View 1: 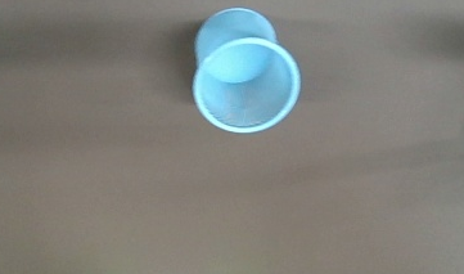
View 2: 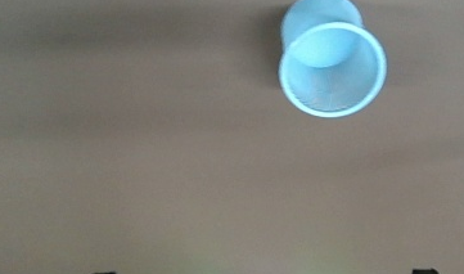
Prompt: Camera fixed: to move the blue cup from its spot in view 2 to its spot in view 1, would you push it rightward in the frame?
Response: No

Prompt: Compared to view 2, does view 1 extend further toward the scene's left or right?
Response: Right

